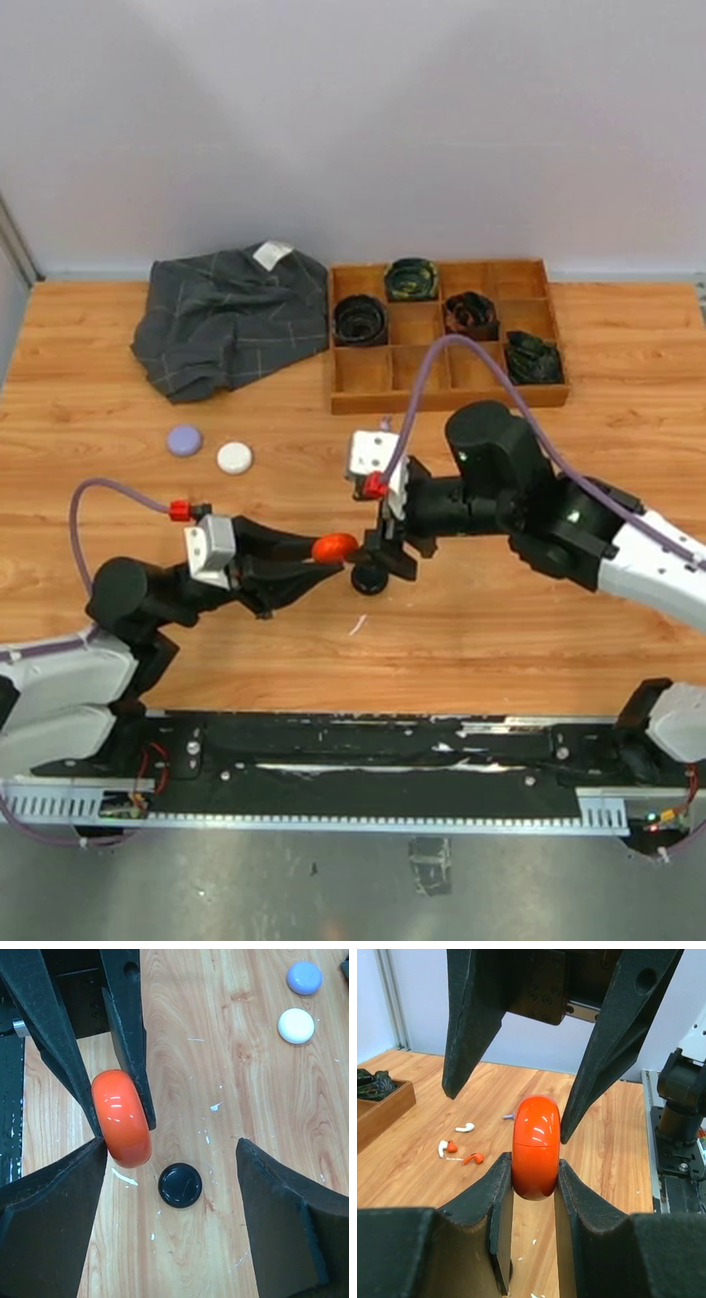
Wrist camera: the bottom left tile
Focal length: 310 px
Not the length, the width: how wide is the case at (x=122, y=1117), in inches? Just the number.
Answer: 0.8
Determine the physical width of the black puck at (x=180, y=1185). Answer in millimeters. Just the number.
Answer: 47
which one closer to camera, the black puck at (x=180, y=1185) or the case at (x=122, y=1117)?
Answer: case
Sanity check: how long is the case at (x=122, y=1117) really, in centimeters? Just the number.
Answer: 4.7
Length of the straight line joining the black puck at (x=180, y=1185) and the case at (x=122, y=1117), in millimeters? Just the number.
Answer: 220
